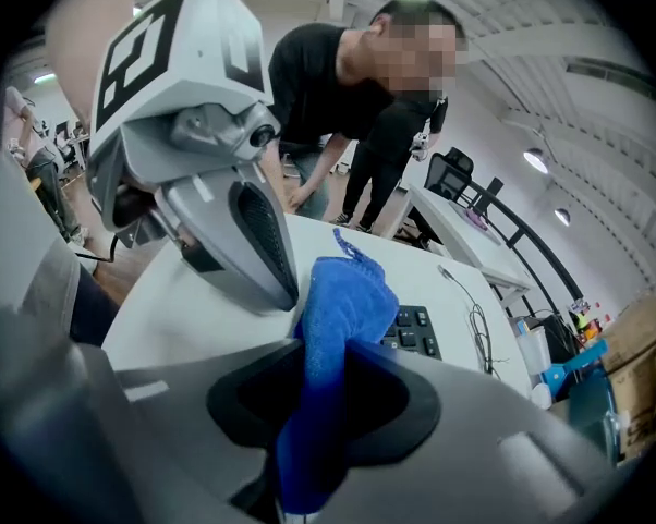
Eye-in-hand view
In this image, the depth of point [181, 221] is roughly 6 centimetres.
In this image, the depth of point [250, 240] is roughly 9 centimetres.
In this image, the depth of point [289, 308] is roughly 11 centimetres.
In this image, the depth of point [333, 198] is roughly 209 centimetres.
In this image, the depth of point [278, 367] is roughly 7 centimetres.
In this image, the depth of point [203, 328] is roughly 11 centimetres.
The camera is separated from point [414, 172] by 291 centimetres.
